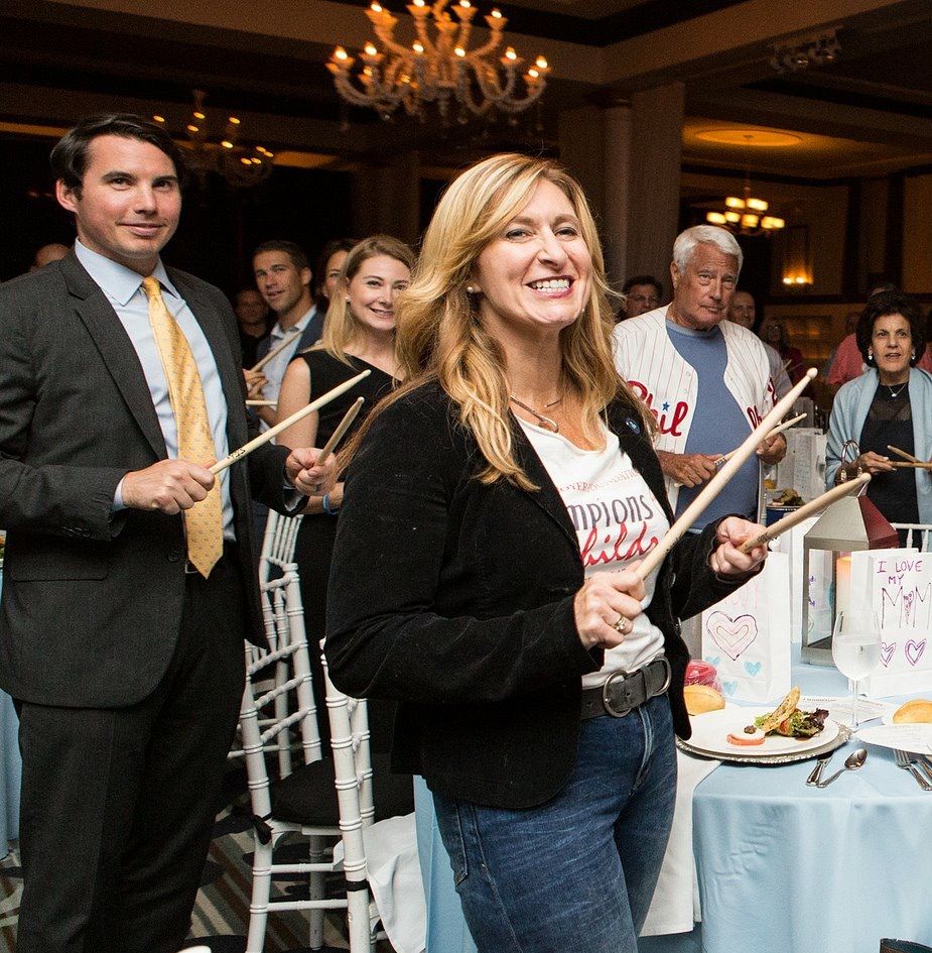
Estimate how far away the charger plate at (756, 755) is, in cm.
168.7
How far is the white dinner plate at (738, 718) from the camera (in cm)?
176.6
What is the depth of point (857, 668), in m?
1.765
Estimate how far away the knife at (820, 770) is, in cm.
162.2
